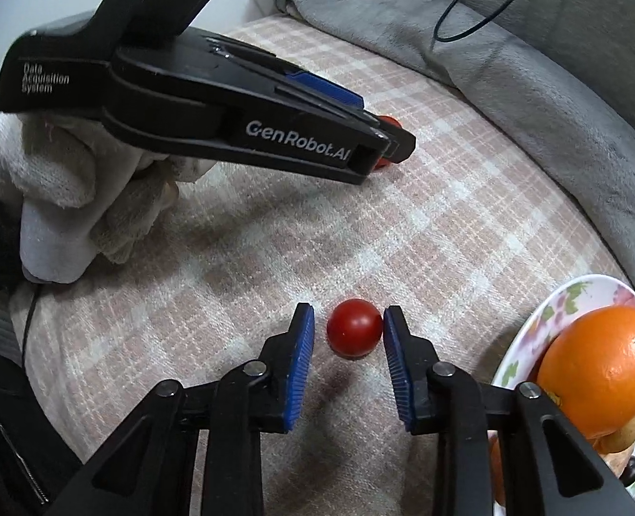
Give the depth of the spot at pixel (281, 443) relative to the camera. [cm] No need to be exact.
roughly 11 cm
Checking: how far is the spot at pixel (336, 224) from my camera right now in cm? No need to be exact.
roughly 16 cm
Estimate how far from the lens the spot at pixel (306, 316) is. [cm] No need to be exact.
roughly 11 cm
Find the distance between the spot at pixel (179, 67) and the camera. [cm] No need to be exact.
roughly 5 cm
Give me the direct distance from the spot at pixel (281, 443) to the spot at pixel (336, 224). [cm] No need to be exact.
roughly 11 cm
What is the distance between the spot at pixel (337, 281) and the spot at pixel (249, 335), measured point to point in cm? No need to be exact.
roughly 5 cm
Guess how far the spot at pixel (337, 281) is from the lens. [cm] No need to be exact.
roughly 14 cm
